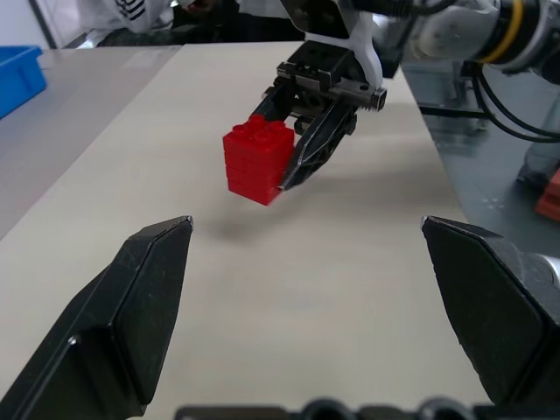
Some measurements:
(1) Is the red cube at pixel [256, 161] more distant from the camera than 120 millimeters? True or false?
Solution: true
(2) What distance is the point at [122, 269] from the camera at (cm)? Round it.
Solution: around 7 centimeters
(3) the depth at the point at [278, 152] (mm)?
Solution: around 215 millimeters
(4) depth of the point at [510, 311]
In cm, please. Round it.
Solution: around 7 centimeters
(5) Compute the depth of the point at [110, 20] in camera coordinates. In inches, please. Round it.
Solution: around 49 inches
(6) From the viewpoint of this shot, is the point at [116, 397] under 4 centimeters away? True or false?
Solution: false
